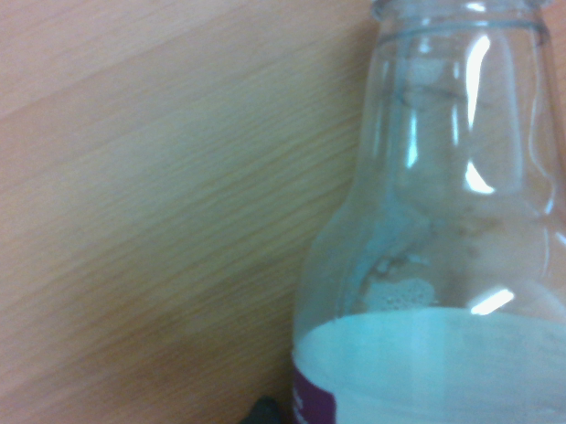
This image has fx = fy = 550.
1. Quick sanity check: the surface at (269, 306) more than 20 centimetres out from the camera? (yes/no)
no
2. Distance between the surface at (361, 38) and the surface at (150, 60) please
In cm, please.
4.5 centimetres
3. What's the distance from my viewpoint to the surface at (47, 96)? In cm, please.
11.4 centimetres
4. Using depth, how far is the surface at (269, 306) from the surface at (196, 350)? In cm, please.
1.8 centimetres
